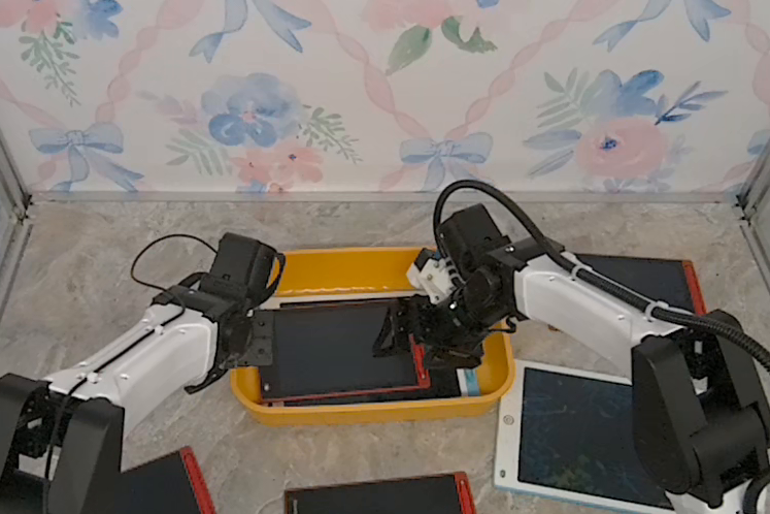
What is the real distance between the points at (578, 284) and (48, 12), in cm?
76.4
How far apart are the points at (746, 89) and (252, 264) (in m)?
0.792
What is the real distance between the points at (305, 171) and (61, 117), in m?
0.376
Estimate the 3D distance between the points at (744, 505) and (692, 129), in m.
0.719
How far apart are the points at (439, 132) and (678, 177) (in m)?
0.405
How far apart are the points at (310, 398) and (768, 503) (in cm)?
56.3
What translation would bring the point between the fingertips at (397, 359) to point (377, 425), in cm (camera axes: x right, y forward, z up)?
-2.6, -2.0, -8.2
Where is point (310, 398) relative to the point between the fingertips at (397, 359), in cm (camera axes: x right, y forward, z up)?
-11.2, -2.0, -4.8
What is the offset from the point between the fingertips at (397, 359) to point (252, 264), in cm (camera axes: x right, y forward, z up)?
-16.3, -21.8, 11.9
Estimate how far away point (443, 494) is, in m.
0.925
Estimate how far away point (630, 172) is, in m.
1.237
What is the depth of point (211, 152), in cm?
120.0
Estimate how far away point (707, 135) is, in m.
1.175
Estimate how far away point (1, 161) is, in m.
1.187
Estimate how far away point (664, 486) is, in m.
0.611
